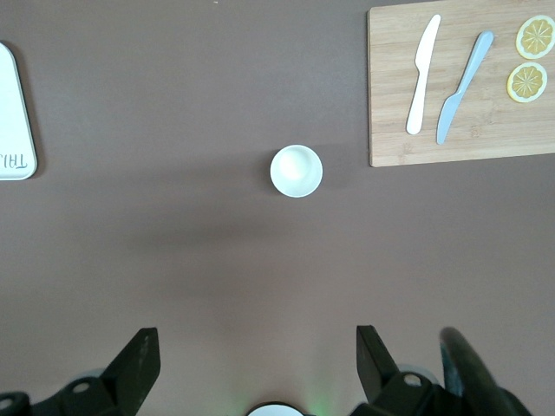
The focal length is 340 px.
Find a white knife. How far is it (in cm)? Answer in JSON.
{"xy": [425, 49], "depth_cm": 50.4}
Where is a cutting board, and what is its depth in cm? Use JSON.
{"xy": [492, 126], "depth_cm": 53.2}
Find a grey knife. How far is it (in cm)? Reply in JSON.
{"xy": [484, 41], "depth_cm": 49.8}
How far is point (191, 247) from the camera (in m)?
0.606
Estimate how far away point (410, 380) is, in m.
0.102
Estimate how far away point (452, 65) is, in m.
0.510
